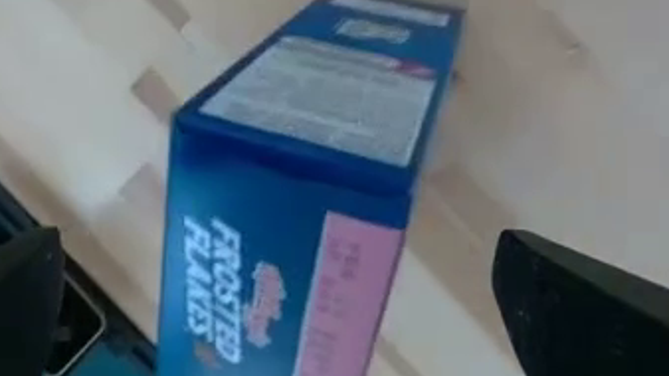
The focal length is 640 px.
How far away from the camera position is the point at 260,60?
129 millimetres

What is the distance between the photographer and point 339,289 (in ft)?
0.364

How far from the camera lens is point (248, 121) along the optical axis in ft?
0.342

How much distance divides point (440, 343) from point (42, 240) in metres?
0.197

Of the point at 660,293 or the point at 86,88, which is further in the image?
the point at 86,88

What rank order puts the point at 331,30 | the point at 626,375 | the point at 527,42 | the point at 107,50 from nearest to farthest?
the point at 626,375 → the point at 331,30 → the point at 527,42 → the point at 107,50

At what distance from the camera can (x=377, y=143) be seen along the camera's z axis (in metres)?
0.106

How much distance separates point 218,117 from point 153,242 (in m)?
0.191

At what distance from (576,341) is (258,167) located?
5.0 centimetres

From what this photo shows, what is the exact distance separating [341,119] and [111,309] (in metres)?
0.235

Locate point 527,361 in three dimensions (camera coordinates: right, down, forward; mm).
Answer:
(28, 26, 104)

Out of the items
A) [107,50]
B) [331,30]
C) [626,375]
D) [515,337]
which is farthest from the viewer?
[107,50]

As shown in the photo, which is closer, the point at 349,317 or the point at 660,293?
the point at 660,293

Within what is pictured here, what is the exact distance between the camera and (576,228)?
0.749ft

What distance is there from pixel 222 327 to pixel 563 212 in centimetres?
14.4

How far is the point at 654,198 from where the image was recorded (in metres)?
0.218

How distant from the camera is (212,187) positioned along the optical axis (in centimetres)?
10.5

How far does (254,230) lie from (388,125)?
0.030m

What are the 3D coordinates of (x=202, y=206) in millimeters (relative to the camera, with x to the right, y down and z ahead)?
(-23, 3, 108)

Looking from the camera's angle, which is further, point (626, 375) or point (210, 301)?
point (210, 301)

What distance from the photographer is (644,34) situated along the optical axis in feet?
0.646

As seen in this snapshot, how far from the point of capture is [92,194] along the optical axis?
0.910ft

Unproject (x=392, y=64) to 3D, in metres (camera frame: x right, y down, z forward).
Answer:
(0.012, -0.027, 0.141)
